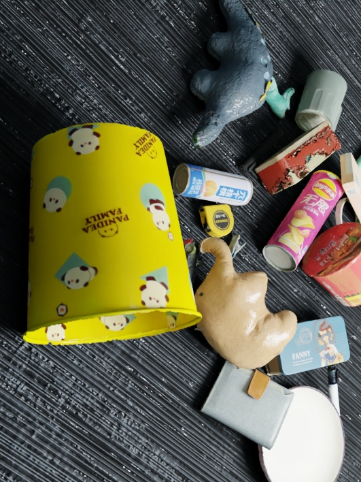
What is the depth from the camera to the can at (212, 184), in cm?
106.7
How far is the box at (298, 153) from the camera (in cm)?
117.9
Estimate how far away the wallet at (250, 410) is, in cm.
101.4
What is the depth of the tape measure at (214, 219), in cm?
107.2
